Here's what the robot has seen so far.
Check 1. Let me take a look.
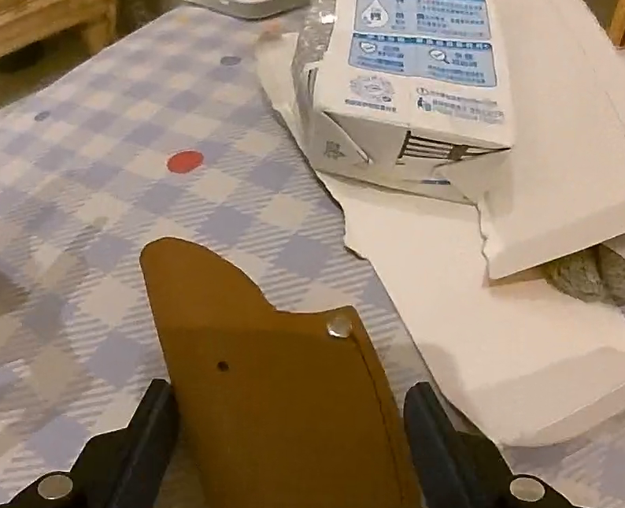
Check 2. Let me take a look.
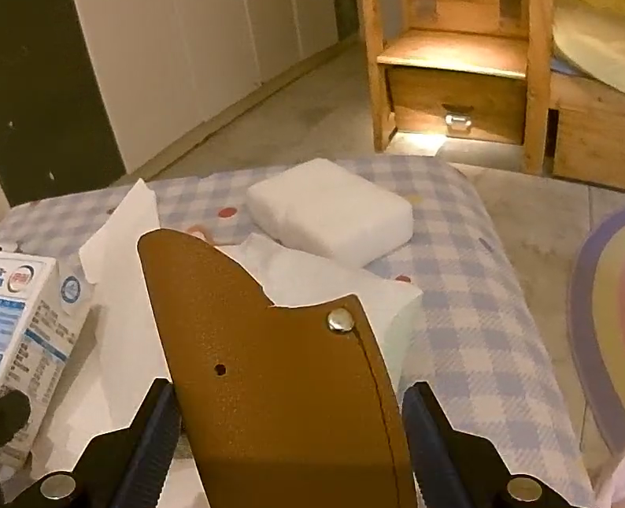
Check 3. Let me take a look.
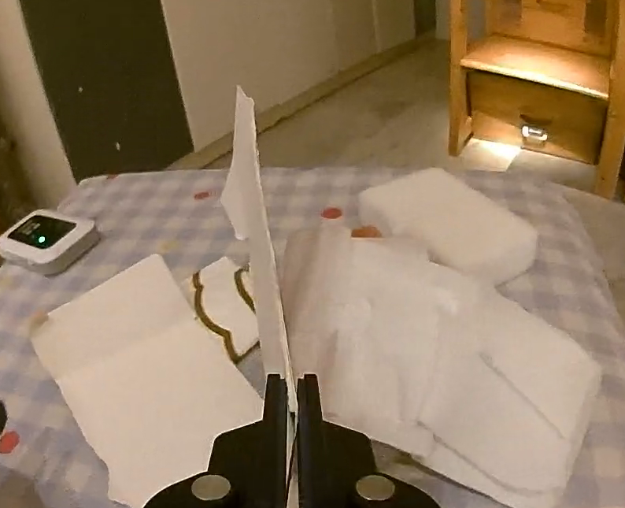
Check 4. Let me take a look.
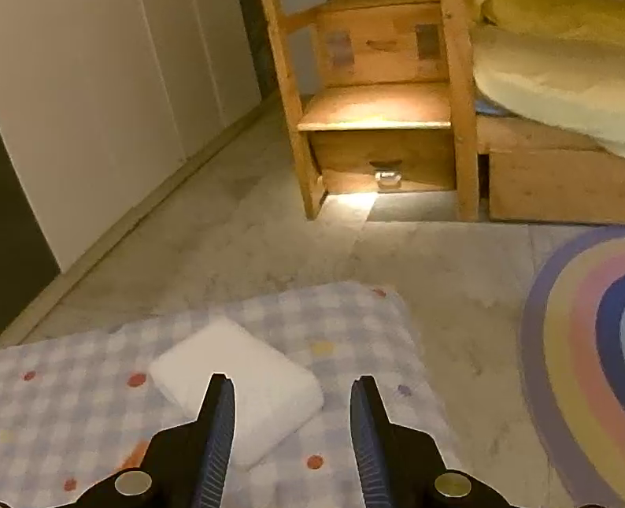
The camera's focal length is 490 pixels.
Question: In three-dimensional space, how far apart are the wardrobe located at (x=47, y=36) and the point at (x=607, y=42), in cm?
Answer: 190.6 centimetres.

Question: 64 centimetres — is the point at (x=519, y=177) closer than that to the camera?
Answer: Nope.

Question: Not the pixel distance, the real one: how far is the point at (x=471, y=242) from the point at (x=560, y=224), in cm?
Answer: 25.7 centimetres.

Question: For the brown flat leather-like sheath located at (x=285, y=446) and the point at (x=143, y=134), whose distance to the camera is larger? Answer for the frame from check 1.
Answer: The point at (x=143, y=134).

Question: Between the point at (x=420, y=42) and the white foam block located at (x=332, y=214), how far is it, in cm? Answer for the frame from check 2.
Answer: 123.8 centimetres.

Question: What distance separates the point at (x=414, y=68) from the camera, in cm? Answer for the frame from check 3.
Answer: 204.4 centimetres.

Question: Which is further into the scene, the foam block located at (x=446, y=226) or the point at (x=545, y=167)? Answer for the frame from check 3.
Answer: The point at (x=545, y=167).

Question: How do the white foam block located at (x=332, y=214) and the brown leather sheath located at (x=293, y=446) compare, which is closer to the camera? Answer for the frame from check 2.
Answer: The brown leather sheath.

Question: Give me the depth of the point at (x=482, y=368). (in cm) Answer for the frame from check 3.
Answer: 17.3 centimetres.

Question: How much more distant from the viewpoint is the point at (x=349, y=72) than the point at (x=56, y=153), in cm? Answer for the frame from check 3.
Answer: 84.9 centimetres.

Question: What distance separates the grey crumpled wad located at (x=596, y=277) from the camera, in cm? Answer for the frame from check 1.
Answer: 14.5 centimetres.

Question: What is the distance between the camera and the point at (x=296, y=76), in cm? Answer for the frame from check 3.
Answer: 163.4 centimetres.

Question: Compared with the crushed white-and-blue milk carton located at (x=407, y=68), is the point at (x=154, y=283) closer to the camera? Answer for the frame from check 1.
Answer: Yep.

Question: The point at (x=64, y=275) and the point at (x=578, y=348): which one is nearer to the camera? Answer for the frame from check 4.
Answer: The point at (x=578, y=348).

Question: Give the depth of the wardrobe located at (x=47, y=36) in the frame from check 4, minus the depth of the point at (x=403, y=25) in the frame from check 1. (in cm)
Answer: 96.3 centimetres.

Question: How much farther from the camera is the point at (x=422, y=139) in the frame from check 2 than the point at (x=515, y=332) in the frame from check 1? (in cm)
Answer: 128.8 centimetres.

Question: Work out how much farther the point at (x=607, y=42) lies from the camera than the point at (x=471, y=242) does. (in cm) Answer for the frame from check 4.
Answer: 31.0 centimetres.

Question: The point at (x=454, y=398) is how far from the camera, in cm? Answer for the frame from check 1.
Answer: 12.9 centimetres.

